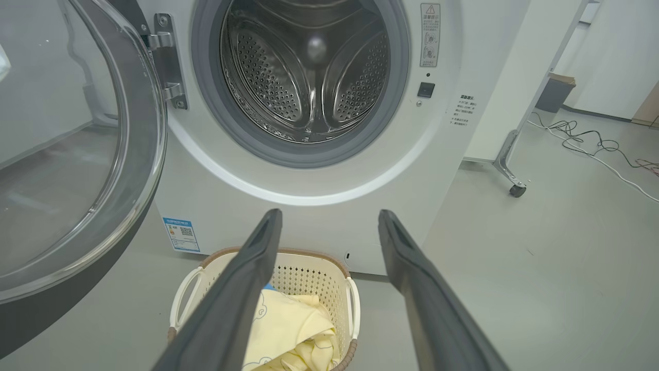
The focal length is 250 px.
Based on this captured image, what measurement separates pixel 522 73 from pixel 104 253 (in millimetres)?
1276

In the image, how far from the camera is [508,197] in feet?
3.389

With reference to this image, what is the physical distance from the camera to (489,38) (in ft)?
1.073

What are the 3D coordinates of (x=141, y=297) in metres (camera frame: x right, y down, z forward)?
(-0.405, 0.255, 0.537)

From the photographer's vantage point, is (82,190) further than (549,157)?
No

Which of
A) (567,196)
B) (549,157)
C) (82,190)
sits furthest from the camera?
(549,157)

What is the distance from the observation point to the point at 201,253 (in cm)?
60.6

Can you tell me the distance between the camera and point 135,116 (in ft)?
0.954

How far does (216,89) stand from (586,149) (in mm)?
2283

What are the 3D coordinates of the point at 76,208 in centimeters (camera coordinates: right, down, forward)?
(-27.7, 3.2, 26.9)

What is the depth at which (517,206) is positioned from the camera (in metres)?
0.982

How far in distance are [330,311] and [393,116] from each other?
0.406 meters

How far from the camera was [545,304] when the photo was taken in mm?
625

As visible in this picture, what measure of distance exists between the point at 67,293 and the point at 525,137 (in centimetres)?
218.1

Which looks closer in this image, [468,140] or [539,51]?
[468,140]

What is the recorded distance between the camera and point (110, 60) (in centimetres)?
25.7

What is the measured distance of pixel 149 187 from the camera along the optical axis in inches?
11.10
